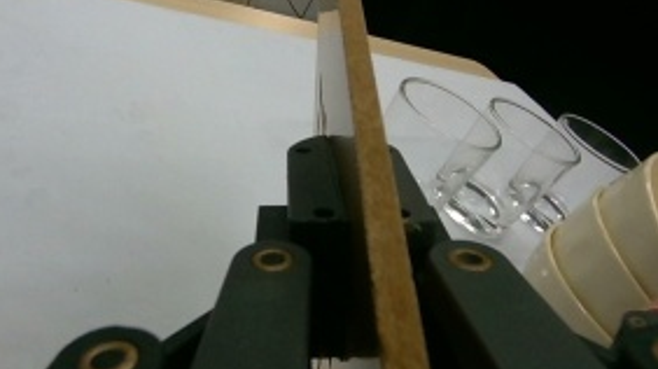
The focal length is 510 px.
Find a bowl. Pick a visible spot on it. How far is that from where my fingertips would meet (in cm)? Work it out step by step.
Where the fingertips would meet: at (340, 176), depth ≈ 11.4 cm
Bowl: at (610, 293), depth ≈ 23.7 cm
Forward = object depth − fingertip depth = 23.7 − 11.4 = 12.3 cm
Right of the fingertips ≈ 13.8 cm
Down from the fingertips ≈ 6.3 cm
Total distance = √(forward² + right² + down²) = √(12.3² + 13.8² + 6.3²) = 19.5 cm
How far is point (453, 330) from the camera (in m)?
0.062
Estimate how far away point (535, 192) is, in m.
0.359
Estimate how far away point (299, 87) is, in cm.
45.6
